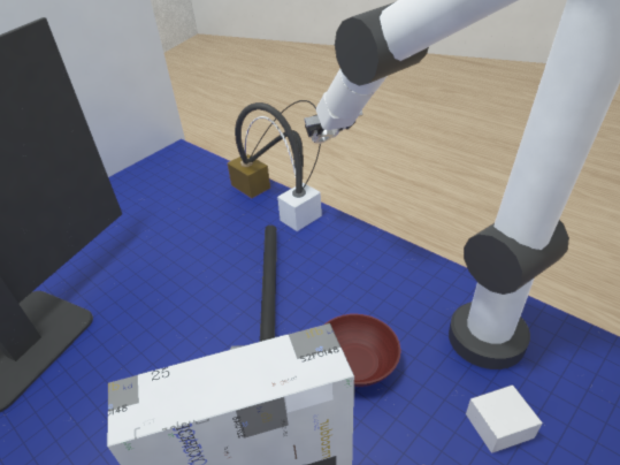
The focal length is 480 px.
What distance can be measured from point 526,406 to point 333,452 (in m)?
0.303

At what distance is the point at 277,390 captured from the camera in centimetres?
37.5

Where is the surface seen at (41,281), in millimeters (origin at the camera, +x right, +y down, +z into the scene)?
(-466, 85, 786)

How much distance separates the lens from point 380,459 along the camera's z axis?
613mm

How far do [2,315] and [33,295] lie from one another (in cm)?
16.3

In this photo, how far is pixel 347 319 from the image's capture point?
0.753 metres

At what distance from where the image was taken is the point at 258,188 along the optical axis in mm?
1076

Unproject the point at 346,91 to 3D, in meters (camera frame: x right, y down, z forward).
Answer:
(0.050, -0.202, 0.707)

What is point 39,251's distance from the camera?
0.769m

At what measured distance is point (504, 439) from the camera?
1.967 feet

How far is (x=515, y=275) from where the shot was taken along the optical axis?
1.928 ft

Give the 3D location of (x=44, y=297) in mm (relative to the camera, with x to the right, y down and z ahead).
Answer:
(-501, 122, 852)

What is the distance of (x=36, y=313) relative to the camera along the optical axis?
2.694ft

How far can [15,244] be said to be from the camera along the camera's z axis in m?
0.725
